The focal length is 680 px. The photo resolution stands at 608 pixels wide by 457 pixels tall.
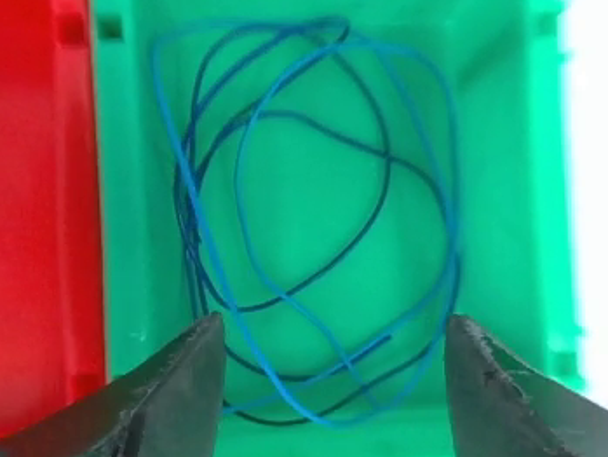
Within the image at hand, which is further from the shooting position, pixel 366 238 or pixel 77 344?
pixel 366 238

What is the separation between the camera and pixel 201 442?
0.452 feet

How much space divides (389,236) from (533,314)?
0.079 metres

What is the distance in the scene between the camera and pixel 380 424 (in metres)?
0.237

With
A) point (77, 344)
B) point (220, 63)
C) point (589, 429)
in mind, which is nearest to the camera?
point (589, 429)

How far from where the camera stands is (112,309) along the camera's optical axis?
0.172m

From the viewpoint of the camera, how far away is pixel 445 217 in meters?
0.251

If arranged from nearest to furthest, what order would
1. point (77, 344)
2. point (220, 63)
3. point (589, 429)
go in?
point (589, 429) → point (77, 344) → point (220, 63)

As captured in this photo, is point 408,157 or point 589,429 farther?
point 408,157

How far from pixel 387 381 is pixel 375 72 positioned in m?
0.114

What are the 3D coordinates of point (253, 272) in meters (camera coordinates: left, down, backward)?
(0.018, 0.016, -0.249)

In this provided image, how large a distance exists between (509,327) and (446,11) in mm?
106

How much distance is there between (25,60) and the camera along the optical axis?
24.4 cm

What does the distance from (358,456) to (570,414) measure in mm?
137

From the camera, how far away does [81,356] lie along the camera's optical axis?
174 mm

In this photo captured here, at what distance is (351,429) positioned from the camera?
233 millimetres

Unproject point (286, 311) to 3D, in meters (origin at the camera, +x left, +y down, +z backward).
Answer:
(0.006, 0.030, -0.249)

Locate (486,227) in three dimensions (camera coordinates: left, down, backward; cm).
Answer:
(-6.0, 0.0, -22.1)

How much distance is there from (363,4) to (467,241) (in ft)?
0.298

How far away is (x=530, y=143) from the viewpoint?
0.178m

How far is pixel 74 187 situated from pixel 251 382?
107mm

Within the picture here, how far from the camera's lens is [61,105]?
0.175m

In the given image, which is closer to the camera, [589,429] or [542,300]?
[589,429]
